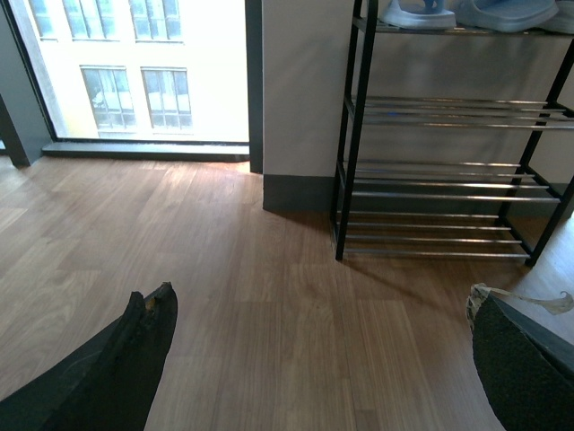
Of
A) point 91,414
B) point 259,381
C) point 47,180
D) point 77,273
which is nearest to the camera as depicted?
point 91,414

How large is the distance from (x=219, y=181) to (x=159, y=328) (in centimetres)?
117.6

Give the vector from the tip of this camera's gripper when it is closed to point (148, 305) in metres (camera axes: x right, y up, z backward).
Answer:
(-0.042, 0.001, 0.017)

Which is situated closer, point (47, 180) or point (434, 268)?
point (434, 268)

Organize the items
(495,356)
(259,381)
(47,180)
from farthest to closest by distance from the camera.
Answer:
(47,180)
(259,381)
(495,356)

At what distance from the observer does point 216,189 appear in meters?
1.189

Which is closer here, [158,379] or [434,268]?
[158,379]

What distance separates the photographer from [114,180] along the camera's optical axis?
1235 millimetres

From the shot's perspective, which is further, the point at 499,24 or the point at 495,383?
the point at 499,24

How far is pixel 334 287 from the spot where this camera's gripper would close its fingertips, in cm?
71.0

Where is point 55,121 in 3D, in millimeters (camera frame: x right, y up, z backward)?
(-899, 385, -1378)

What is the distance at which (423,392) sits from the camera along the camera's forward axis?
0.595 meters

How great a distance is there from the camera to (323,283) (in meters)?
0.803

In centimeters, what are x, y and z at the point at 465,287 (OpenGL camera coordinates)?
(39.9, -15.0, -79.5)

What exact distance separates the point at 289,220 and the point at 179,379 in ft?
1.731

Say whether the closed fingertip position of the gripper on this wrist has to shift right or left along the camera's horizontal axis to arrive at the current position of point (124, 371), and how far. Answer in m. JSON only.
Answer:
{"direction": "left", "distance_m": 0.042}

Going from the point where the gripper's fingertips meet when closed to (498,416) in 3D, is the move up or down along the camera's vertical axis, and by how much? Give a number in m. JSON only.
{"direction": "down", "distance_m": 0.026}

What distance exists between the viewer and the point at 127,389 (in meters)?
0.075

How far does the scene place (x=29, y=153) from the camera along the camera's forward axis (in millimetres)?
1290

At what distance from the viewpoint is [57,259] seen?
2.861 ft

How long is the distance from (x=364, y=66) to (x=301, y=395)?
22.43 inches

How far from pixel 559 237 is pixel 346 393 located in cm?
76.2

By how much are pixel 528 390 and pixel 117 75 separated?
5.012 ft

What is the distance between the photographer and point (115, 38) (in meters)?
1.251

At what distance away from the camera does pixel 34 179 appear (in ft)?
4.080

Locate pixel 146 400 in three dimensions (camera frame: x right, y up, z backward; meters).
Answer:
(-0.033, -0.042, -0.083)

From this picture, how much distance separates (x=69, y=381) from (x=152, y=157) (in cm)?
141.0
